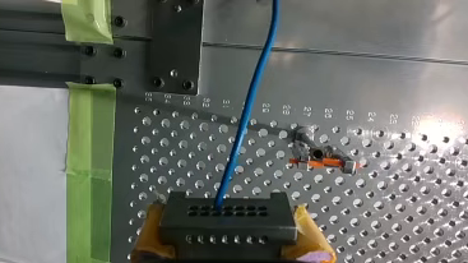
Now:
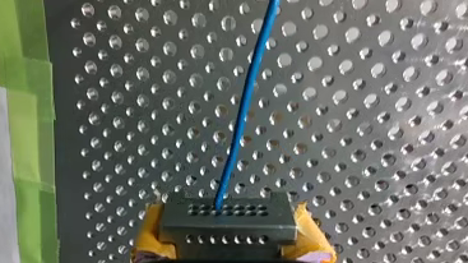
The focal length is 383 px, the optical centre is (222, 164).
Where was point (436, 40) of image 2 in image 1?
[358, 260]
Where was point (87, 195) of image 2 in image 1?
out of view
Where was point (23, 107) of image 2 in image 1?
out of view
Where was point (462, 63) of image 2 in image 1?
out of view
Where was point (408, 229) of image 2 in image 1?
out of view
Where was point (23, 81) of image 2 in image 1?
out of view
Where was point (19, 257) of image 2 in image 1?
out of view
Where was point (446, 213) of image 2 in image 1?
out of view
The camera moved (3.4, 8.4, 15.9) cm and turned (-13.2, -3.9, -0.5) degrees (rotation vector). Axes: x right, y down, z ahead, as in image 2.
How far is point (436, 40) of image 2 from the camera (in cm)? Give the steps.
Same point in image 1: (358, 260)
Lens distortion: small
Without the rotation = (358, 260) rotated by (13.2, 3.9, 0.5) degrees = (383, 172)
Shift in y = 172 - 40 = 132 px
Pixels from centre = 172 - 164 = 8 px
Depth = (focal length × move down - pixels from centre × move ahead) / shift = (383 × 8.4 - 8 × 15.9) / 132 = (3217.2 - 127.2) / 132 = 3090 / 132 = 23.4 cm
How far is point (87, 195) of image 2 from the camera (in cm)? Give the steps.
Same point in image 1: out of view, so can't triangulate
Depth ≈ 33.2 cm
